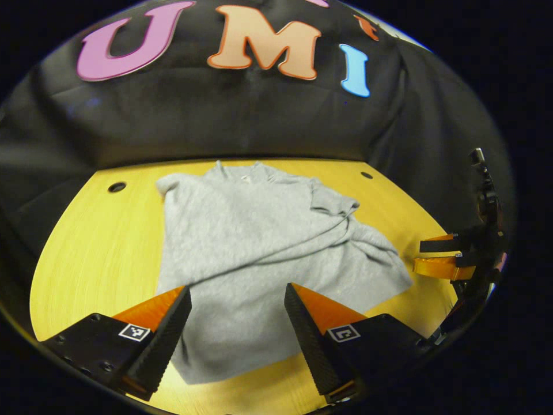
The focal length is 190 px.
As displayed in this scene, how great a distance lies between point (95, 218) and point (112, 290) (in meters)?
0.197

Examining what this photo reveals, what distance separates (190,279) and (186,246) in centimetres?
6.2

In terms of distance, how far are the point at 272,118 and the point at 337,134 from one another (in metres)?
0.264

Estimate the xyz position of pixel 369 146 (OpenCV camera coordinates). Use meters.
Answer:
(0.426, -0.301, 0.708)

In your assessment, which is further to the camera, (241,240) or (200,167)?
(200,167)

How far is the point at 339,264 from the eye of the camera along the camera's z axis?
0.281 metres

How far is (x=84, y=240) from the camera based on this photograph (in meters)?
0.188

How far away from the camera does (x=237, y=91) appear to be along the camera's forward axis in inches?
15.09

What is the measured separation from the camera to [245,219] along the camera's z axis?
32.4 cm

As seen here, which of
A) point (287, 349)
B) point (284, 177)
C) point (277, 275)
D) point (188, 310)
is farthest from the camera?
point (284, 177)

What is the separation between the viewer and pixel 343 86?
1.555ft

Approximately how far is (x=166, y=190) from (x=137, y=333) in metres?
0.306

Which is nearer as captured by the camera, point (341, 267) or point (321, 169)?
point (341, 267)

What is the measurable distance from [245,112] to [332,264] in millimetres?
458

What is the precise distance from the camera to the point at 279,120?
491 millimetres

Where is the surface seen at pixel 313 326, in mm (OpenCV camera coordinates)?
(25, 73, 81)

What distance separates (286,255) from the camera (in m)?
0.275

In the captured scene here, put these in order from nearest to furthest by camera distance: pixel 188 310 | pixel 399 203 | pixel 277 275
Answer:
pixel 188 310, pixel 277 275, pixel 399 203

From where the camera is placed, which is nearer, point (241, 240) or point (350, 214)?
point (241, 240)

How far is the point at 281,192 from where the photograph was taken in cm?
42.2

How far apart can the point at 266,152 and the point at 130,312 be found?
55.6 cm

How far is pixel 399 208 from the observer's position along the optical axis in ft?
1.666

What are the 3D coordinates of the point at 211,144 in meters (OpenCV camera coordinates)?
(-0.175, -0.201, 0.464)
